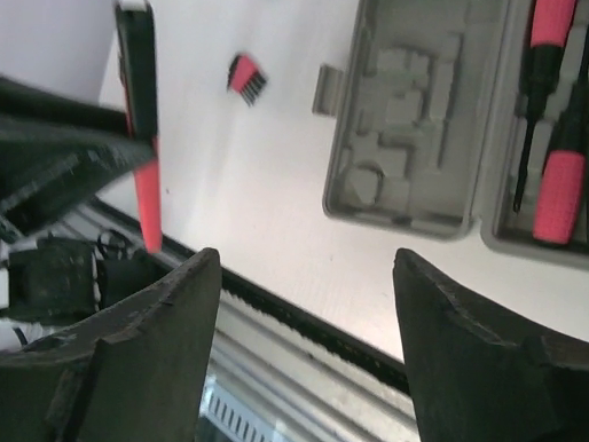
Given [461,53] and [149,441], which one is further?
[461,53]

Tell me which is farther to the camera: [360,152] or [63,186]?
[360,152]

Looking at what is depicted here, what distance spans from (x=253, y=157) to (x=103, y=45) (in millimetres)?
444

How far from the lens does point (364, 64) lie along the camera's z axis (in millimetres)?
369

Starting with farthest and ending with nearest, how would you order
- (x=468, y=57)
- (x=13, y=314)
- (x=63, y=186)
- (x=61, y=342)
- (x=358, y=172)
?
(x=13, y=314)
(x=358, y=172)
(x=468, y=57)
(x=63, y=186)
(x=61, y=342)

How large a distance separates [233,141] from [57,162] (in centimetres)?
26.5

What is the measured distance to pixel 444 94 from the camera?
313 mm

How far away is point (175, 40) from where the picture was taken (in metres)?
0.568

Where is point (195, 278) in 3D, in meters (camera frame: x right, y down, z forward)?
(-0.026, 0.015, 0.118)

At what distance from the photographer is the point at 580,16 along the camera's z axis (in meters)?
0.261

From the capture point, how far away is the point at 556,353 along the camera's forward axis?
6.6 centimetres

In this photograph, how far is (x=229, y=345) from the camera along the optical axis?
1.501ft

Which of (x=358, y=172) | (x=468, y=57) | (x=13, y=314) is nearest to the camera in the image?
(x=468, y=57)

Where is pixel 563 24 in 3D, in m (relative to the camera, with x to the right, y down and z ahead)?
(0.163, -0.119, 0.259)

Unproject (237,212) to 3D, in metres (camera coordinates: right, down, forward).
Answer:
(-0.058, -0.009, 0.467)

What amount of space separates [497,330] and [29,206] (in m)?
0.234

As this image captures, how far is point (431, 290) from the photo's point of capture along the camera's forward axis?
0.107 m

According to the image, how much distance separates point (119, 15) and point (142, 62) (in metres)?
0.023

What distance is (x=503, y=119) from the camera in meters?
0.277

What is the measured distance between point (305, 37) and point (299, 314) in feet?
0.859

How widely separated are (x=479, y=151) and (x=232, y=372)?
0.314m

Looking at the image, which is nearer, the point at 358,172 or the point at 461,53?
the point at 461,53

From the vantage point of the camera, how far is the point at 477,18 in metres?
0.310
